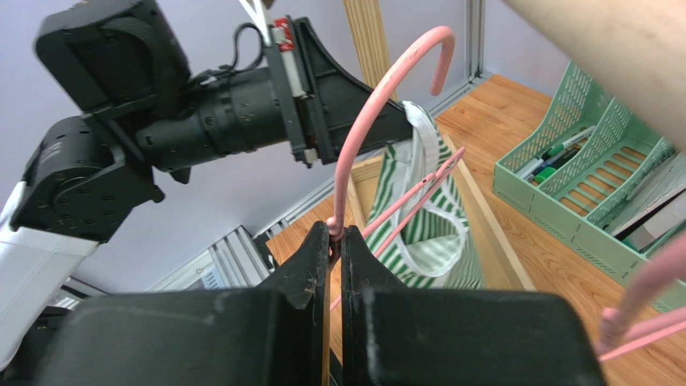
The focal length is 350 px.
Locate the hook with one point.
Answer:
(407,57)

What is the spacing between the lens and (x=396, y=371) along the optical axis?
0.098ft

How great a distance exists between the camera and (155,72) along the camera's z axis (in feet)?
0.674

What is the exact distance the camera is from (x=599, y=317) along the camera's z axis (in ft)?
1.660

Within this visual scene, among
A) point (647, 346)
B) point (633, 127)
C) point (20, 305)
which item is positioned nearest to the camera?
point (20, 305)

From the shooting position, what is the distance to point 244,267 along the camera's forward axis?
73.7 cm

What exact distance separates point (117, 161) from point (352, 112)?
0.161 meters

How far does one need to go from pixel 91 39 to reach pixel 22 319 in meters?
0.242

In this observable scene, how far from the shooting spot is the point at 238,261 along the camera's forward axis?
0.750 meters

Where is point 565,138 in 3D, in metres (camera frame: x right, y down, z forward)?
(0.460, -0.108, 0.694)

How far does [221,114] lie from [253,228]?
0.631 m

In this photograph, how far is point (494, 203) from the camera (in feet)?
2.174

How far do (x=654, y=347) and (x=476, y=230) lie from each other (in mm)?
281

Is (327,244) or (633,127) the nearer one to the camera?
(327,244)

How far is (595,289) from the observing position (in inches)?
20.82

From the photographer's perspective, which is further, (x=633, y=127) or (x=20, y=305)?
(x=633, y=127)

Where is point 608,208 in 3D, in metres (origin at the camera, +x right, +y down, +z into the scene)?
(0.433, 0.027, 0.549)

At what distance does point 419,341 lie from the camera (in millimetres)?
31
